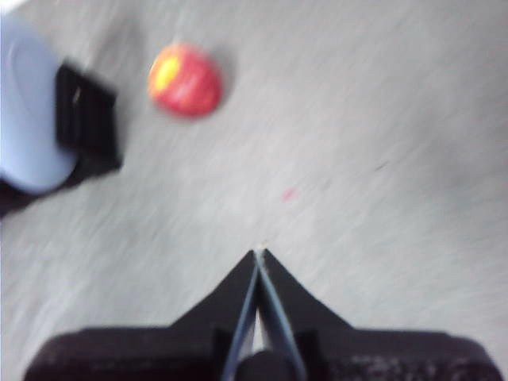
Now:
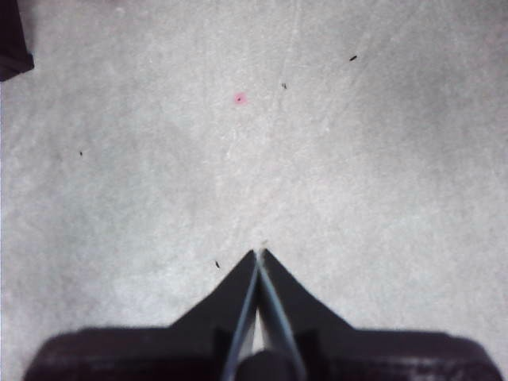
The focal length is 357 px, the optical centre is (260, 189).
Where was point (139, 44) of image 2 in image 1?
[209, 152]
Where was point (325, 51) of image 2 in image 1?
[358, 159]
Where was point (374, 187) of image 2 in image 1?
[406, 272]
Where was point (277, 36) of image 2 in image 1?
[319, 147]
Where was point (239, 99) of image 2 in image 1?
[287, 195]
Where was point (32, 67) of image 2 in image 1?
[122, 167]
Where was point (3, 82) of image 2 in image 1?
[97, 176]
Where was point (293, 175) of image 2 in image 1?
[333, 259]
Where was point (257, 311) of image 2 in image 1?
on the gripper
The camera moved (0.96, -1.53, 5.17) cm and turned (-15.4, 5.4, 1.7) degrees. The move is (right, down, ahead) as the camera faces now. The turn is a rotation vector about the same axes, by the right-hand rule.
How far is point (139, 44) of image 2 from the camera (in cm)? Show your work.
Match in image 1: (209, 152)
Lens distortion: small
With the camera's turn undone = (209, 152) rotated by (15.4, -5.4, -1.7) degrees = (166, 50)
Shift in x = 166 - 139 = 27 px
Pixels from centre = 166 - 260 = -94 px
Depth = (focal length * move right - pixels from centre * move ahead) / shift = (357 * 0.96 - (-94) * 5.17) / 27 = (342.72 - (-485.98)) / 27 = 828.7 / 27 = 30.7 cm
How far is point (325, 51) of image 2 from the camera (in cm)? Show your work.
Match in image 1: (358, 159)
Lens distortion: small
With the camera's turn undone = (358, 159) rotated by (15.4, -5.4, -1.7) degrees = (325, 57)
Shift in y = 57 - 51 = 6 px, too small to triangulate
Estimated depth: about 26.5 cm
